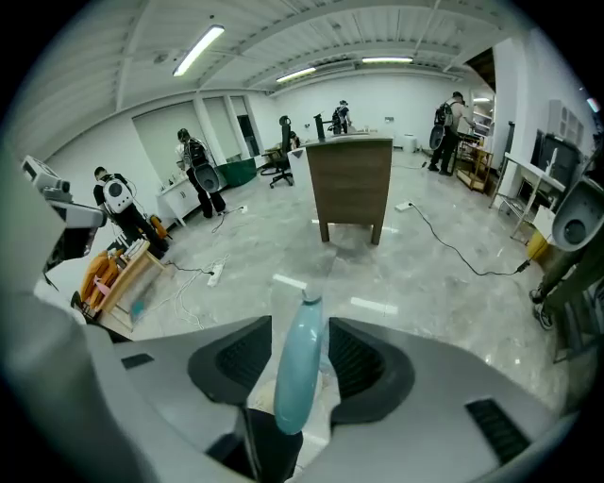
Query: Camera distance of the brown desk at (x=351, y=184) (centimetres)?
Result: About 77.7 centimetres.
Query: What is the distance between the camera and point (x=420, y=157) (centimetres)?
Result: Point (x=420, y=157) sits about 272.4 centimetres away.
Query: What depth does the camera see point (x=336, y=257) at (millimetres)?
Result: Close to 1050 millimetres.
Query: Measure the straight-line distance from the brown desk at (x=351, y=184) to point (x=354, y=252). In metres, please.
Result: Looks like 0.501 metres.
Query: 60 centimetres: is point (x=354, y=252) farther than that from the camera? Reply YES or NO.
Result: YES.
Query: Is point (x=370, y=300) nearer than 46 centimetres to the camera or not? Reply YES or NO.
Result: NO.
